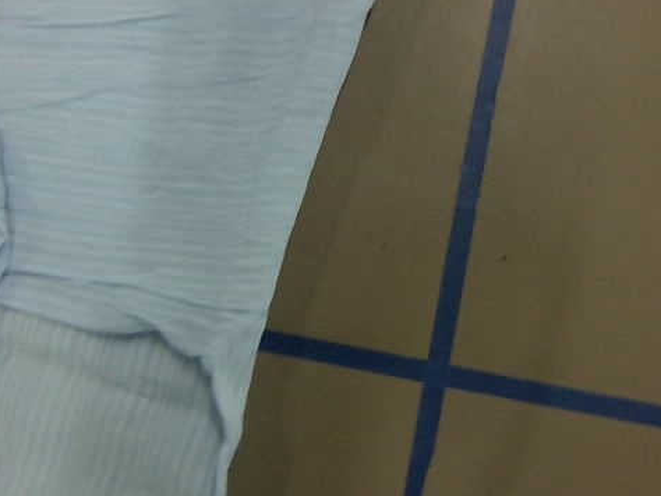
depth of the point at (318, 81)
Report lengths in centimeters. Approximately 28.0 centimeters.
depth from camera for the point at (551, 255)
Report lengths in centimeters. The point at (551, 255) sits about 28.5 centimeters away.
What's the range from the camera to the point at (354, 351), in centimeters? Roughly 28.6 centimeters from the viewpoint.
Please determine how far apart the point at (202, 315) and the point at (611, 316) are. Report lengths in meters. That's roughly 0.179 meters.
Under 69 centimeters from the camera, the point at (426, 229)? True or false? True
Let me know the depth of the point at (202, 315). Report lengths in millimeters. Roughly 278 millimeters.
